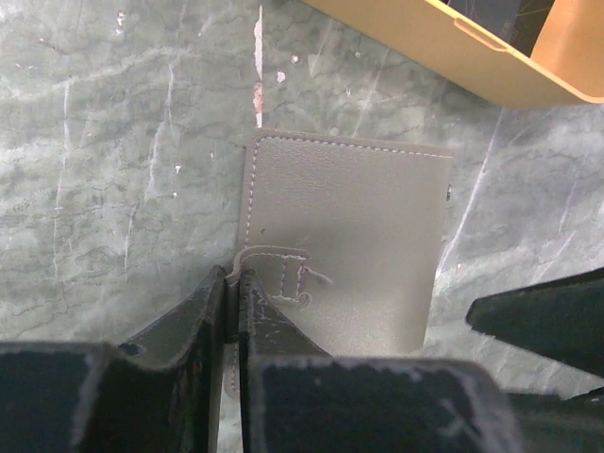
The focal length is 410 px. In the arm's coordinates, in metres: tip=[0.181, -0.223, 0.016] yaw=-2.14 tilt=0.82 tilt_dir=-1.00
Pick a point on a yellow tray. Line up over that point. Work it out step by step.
Yellow tray: pixel (586, 63)
Where the gripper would land: (223, 269)
Gap right in the image ≈ 0.166 m
Gap up in the image ≈ 0.087 m
Image right, in the arm's axes = (cos(yaw), sin(yaw)) = (cos(-2.14), sin(-2.14)) = (-0.539, -0.842)
Image up, in the arm's axes = (-sin(yaw), cos(yaw)) = (0.842, -0.539)
Move = gap right * image right + gap up * image up = 0.166 * (-0.539, -0.842) + 0.087 * (0.842, -0.539) = (-0.016, -0.187) m
New position = tip + move = (0.181, -0.223) + (-0.016, -0.187) = (0.165, -0.410) m
Length of the move = sqrt((-0.016)^2 + (-0.187)^2) = 0.188 m
Lined up before the move (within 0.02 m)? 0.188 >= 0.02, so no
